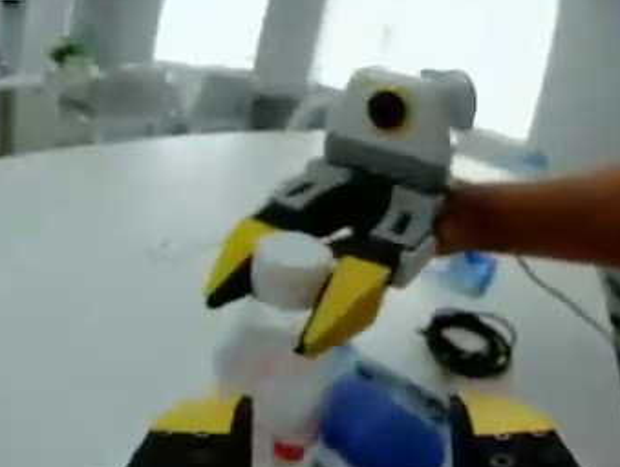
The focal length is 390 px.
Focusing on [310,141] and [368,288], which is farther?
[310,141]

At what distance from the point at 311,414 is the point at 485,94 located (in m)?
2.62

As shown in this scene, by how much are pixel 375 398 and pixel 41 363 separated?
29.0 cm

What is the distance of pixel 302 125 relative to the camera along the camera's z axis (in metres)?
1.64

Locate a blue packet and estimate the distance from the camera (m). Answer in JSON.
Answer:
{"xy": [381, 440], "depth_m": 0.254}

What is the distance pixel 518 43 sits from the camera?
2.06m

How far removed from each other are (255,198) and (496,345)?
500mm

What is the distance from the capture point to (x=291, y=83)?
3.11 meters

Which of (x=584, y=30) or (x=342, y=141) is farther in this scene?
(x=584, y=30)

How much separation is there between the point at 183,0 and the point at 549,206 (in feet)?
15.19

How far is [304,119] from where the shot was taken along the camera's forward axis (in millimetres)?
1623

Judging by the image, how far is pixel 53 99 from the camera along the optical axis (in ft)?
7.67

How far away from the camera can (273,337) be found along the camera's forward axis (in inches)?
5.88

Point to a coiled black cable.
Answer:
(467, 339)

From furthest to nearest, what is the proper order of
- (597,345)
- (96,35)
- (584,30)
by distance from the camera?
(96,35) > (584,30) > (597,345)

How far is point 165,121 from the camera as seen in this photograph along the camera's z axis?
97.65 inches

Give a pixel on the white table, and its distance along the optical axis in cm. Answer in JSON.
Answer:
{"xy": [22, 336], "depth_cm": 28.1}

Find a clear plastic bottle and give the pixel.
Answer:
[278,387]

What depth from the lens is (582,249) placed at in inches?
10.31

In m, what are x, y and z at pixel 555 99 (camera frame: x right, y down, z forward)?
(1.540, -0.863, 2.009)

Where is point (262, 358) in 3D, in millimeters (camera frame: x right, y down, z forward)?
(-20, 50, 150)
